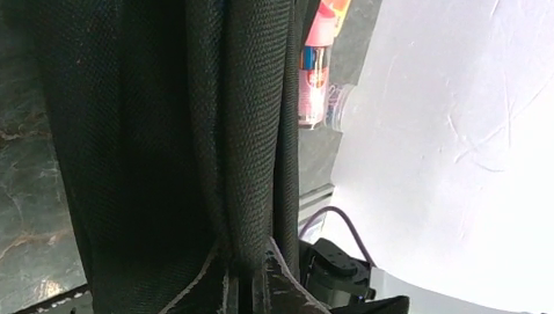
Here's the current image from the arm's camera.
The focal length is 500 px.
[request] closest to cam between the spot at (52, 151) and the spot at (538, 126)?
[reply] That would be the spot at (52, 151).
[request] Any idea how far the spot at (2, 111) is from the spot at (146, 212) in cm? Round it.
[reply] About 14 centimeters apart.
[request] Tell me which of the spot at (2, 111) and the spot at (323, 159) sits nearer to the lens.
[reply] The spot at (2, 111) is closest.
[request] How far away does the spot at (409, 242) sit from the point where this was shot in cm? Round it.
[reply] That's 87 centimeters.
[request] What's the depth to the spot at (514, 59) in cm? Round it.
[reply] Close to 79 centimeters.
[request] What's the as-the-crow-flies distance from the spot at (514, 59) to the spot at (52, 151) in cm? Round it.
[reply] My estimate is 72 centimeters.
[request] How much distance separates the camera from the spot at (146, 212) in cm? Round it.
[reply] About 15 centimeters.
